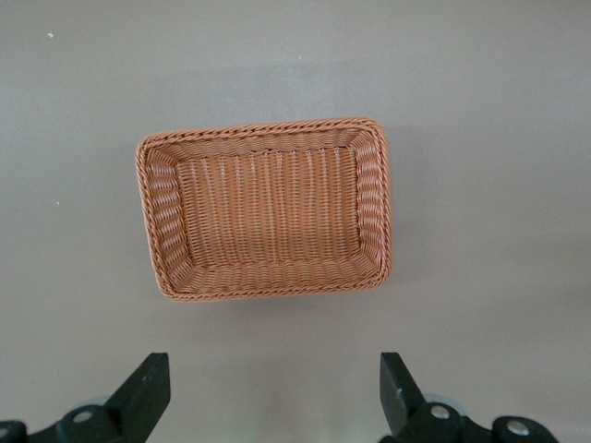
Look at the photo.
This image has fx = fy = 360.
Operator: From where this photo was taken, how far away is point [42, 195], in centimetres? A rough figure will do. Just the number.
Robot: 55
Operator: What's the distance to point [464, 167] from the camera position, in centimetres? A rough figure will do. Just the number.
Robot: 54
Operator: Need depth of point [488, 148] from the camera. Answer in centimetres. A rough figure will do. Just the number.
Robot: 54
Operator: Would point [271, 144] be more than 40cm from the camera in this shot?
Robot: Yes.
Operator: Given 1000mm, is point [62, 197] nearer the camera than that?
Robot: Yes.
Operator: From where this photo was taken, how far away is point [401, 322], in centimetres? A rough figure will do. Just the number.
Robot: 59
